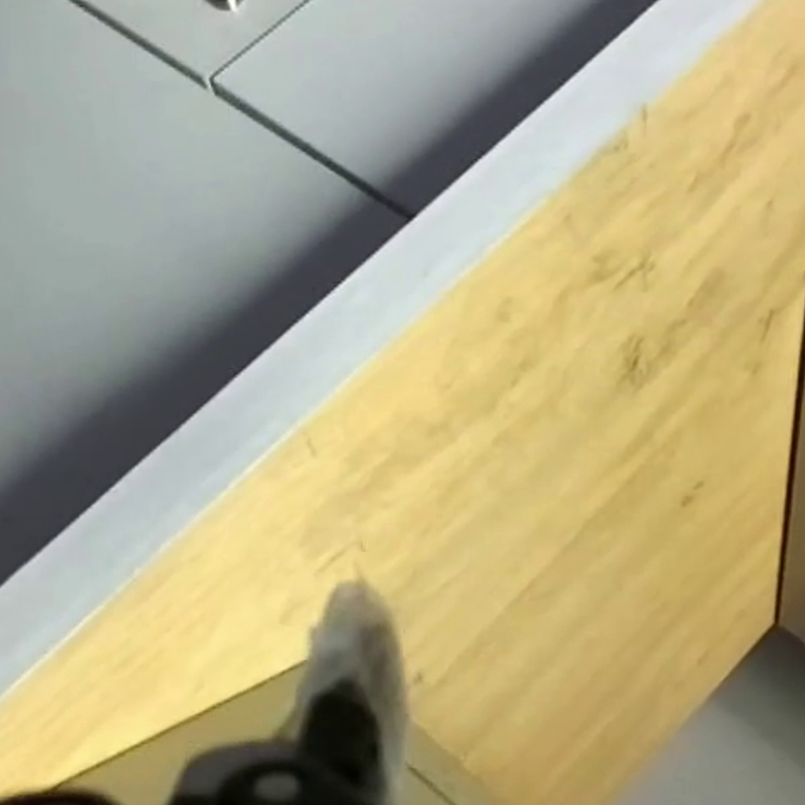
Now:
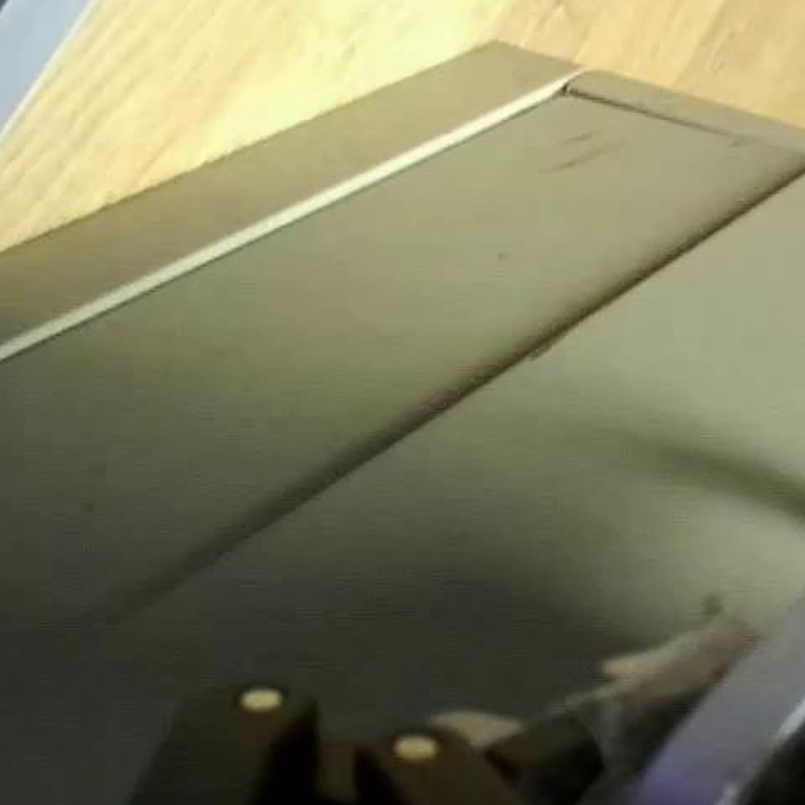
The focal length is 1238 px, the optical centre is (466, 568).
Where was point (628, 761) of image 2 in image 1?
on the gripper
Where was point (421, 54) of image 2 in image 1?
[272, 669]
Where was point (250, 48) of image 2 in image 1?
[126, 697]
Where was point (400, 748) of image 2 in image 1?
on the gripper
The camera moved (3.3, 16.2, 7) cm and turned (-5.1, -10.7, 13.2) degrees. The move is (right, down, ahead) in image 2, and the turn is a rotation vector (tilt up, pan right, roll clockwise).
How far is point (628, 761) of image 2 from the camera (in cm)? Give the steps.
Match in image 1: it moves with the camera, so can't triangulate
Estimated depth ≈ 12.4 cm
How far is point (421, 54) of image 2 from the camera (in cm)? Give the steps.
Match in image 1: (272, 669)
Lens distortion: small
With the camera's turn undone = (272, 669) rotated by (5.1, 10.7, -13.2) degrees = (518, 573)
Parallax in y = 573 − 54 = 519 px
Pixels from centre = 573 − 568 = 5 px
Depth = (focal length × move down − pixels from centre × move ahead) ÷ parallax = (1238 × 16.2 − 5 × 7) ÷ 519 = (20055.6 − 35) ÷ 519 = 20020.6 ÷ 519 = 38.6 cm
